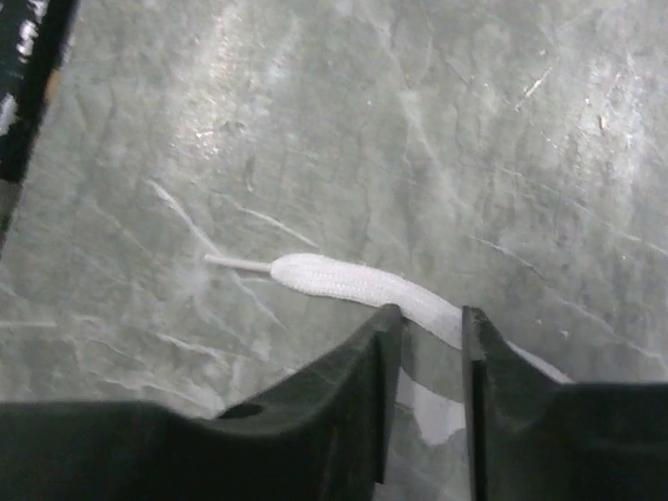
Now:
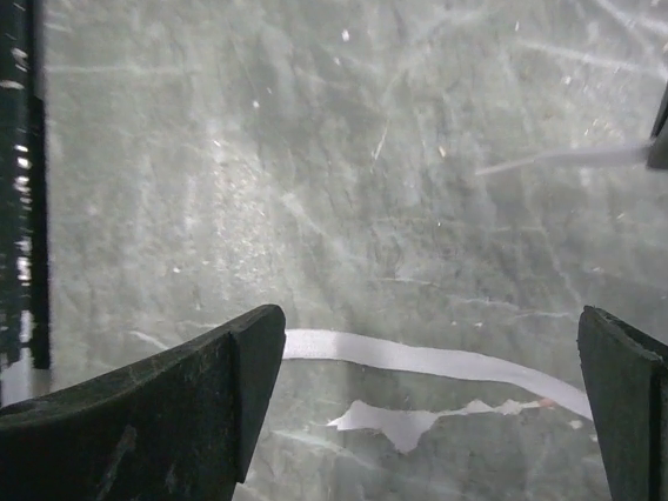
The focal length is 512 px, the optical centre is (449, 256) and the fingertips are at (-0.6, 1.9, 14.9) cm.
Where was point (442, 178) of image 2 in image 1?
[591, 152]
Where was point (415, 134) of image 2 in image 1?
[581, 88]
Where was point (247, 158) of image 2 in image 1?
[376, 25]
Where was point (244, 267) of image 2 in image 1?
[322, 158]
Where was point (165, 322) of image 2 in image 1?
[197, 186]
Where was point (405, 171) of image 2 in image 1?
[553, 125]
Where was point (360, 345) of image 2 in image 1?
[433, 308]
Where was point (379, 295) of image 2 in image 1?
[470, 257]
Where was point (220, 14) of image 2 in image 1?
out of view
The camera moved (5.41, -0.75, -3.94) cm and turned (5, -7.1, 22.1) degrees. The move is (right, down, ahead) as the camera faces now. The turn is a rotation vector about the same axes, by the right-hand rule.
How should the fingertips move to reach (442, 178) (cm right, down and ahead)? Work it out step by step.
Match in image 1: (591, 152)
Lens distortion: small
With the camera's turn undone = (591, 152) rotated by (-5, 7.1, -22.1) degrees = (614, 135)
Disparity in x = 614 − 442 = 172 px
Pixels from centre = 614 − 449 = 165 px
Depth = (focal length × move right − pixels from centre × move ahead) ÷ disparity = (512 × 5.41 − 165 × (-3.94)) ÷ 172 = (2769.92 − (-650.1)) ÷ 172 = 3420.02 ÷ 172 = 19.9 cm
Right of the camera = (x − centre x) × depth ÷ focal length = (442 − 449) × 19.9 ÷ 512 = -0.3 cm
Down from the camera = (y − centre y) × depth ÷ focal length = (178 − 256) × 19.9 ÷ 512 = -3.0 cm
From the fingertips = (right, down, depth) − fingertips = (-0.3, -3.0, 19.9) − (-0.6, 1.9, 14.9) = (0.3, -4.9, 5.0) cm
Would closing now pinch that exact spot? no
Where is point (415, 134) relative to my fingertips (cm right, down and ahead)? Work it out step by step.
Match in image 1: (581, 88)
Lens distortion: small
With the camera's turn undone = (581, 88) rotated by (-5, 7.1, -22.1) degrees = (579, 82)
Disparity in x = 579 − 415 = 164 px
Pixels from centre = 579 − 449 = 130 px
Depth = (focal length × move right − pixels from centre × move ahead) ÷ disparity = (512 × 5.41 − 130 × (-3.94)) ÷ 164 = (2769.92 − (-512.2)) ÷ 164 = 3282.12 ÷ 164 = 20.0 cm
Right of the camera = (x − centre x) × depth ÷ focal length = (415 − 449) × 20.0 ÷ 512 = -1.3 cm
Down from the camera = (y − centre y) × depth ÷ focal length = (134 − 256) × 20.0 ÷ 512 = -4.8 cm
From the fingertips = (right, down, depth) − fingertips = (-1.3, -4.8, 20.0) − (-0.6, 1.9, 14.9) = (-0.7, -6.7, 5.1) cm
Would closing now pinch that exact spot? no
